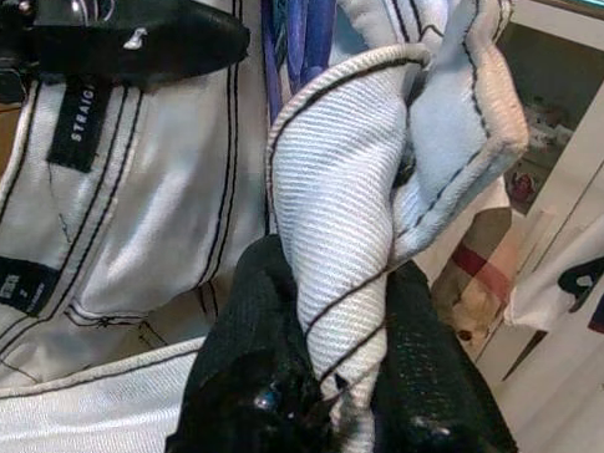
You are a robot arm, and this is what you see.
Operator: Estimate, in the real 3D scene, the distance from the denim seen at (340, 252) to point (242, 239).
1. 13.4 centimeters 2. 6.9 centimeters 3. 51.6 centimeters 4. 26.3 centimeters
Robot: 1
Operator: Let me know the depth of point (188, 13).
1. 56.7 centimeters 2. 16.0 centimeters 3. 30.1 centimeters 4. 8.5 centimeters
Robot: 2
Operator: At what distance from the camera does the denim seen at (340, 252) appear?
1. 6.3 centimeters 2. 2.4 centimeters 3. 3.9 centimeters
Robot: 1
Operator: For this image, determine the depth of point (299, 332).
1. 6.3 centimeters 2. 13.8 centimeters
Robot: 1
Operator: From this vantage point, how far off is point (334, 296)?
1. 12.1 centimeters 2. 6.2 centimeters
Robot: 2
Operator: What depth would a depth sensor at the camera report for point (169, 3)?
1. 68.1 centimeters 2. 32.7 centimeters 3. 15.7 centimeters
Robot: 3
